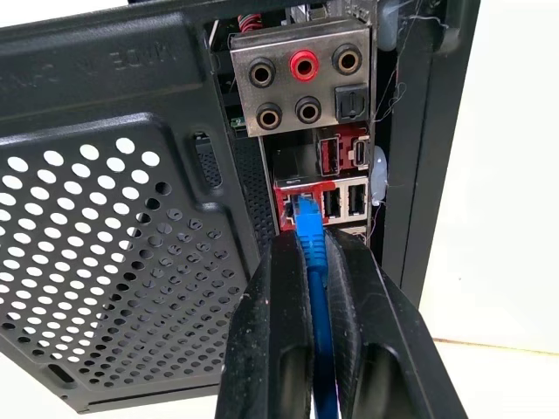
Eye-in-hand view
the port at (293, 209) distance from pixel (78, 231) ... 6.7 cm
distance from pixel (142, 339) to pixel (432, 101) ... 13.8 cm
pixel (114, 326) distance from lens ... 13.5 cm
